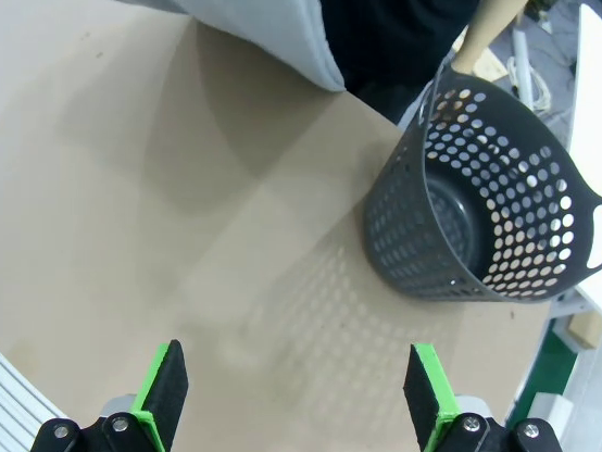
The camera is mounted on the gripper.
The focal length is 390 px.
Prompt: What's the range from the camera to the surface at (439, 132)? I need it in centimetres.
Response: 46.0

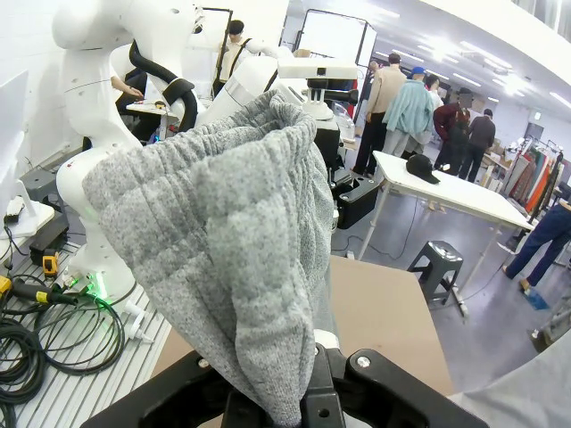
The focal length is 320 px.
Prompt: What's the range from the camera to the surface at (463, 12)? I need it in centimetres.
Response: 320.5

